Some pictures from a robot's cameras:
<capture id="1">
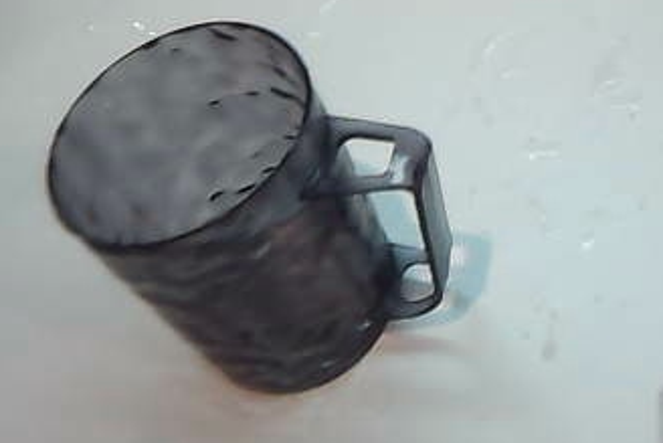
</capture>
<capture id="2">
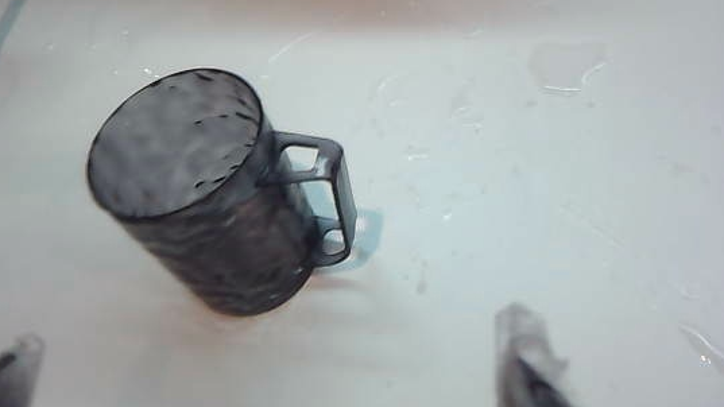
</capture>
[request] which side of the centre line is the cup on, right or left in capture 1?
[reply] left
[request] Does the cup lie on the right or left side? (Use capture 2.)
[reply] left
